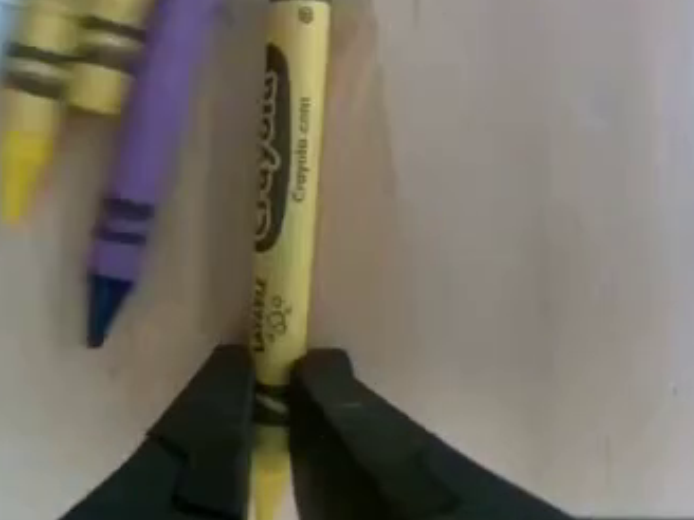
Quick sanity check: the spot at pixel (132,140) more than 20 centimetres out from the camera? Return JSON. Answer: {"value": false}
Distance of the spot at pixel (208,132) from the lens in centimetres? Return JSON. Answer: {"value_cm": 9.7}
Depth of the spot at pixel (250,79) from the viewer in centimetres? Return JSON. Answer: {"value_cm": 9.7}
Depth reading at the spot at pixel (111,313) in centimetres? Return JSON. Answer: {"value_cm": 9.8}
